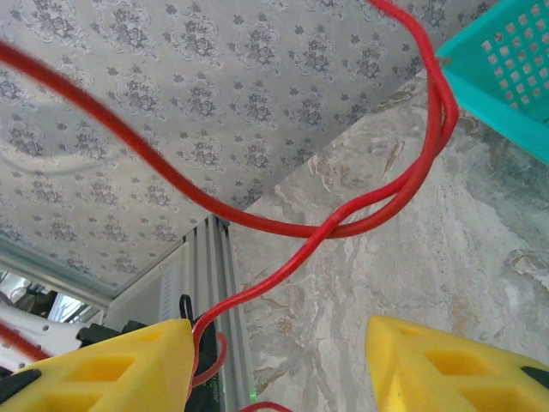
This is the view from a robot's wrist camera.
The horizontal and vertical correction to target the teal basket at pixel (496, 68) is 7.8 in to the right and 2.2 in up.
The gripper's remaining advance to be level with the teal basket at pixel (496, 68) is 10.0 in.
